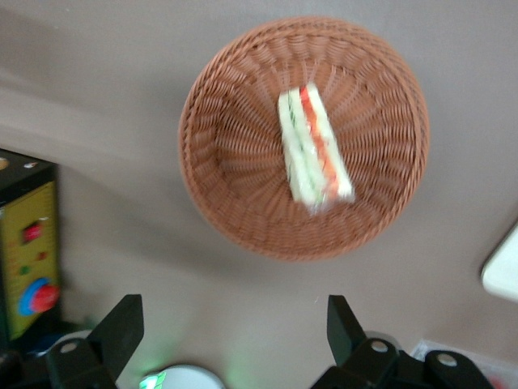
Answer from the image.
Relative to the gripper's fingertips, what are the x, y and z of the sandwich? Camera axes x right, y down, z forward; units metres.
Answer: (0.067, -0.108, 0.168)
